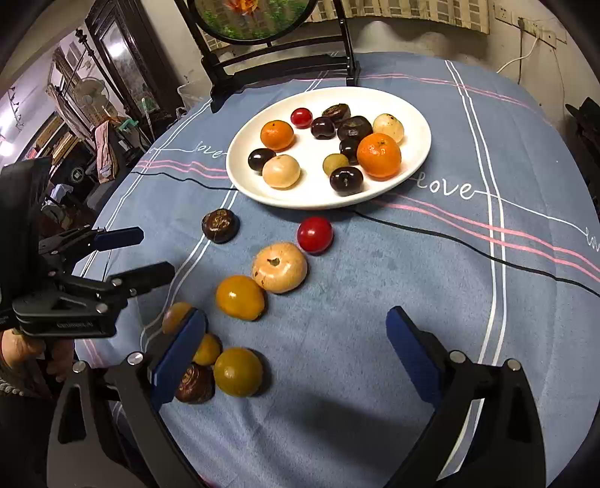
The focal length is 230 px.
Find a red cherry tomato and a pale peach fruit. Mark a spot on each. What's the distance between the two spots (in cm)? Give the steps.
Red cherry tomato: pixel (315, 234), depth ~ 19.4 cm
Pale peach fruit: pixel (279, 267), depth ~ 18.4 cm
Offset in the image plane ~ 4.0 cm
Depth offset = 19.4 - 18.4 = 1.0 cm
Distance = sqrt(offset in the image plane**2 + depth offset**2) = sqrt(4.0**2 + 1.0**2) = 4.1 cm
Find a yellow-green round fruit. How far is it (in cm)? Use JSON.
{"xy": [238, 372], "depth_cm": 14.4}
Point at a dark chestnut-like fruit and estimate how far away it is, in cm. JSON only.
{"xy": [220, 225], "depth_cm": 24.0}
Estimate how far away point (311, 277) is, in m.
0.199
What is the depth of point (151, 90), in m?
1.077
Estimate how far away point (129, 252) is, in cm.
29.4
